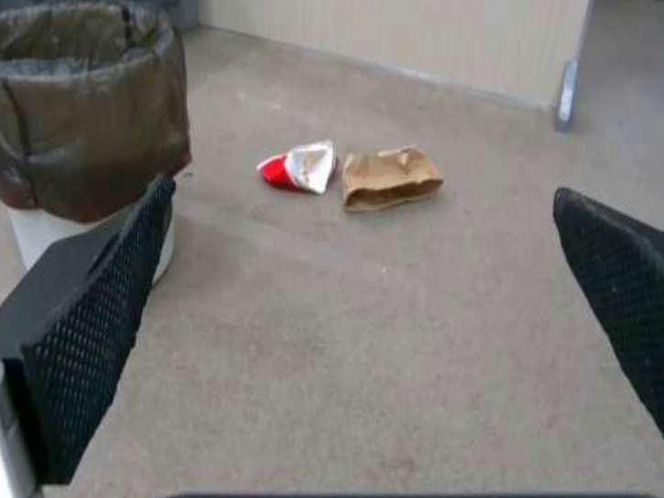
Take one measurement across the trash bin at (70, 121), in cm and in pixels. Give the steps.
True size ~ 28.2 cm
Edge pixels: (59, 4), (80, 221)
Apparent size = sqrt((80 - 59)**2 + (221 - 4)**2) = 218 px
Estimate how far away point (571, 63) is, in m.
1.300
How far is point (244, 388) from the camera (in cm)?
54.7
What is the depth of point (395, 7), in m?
1.415
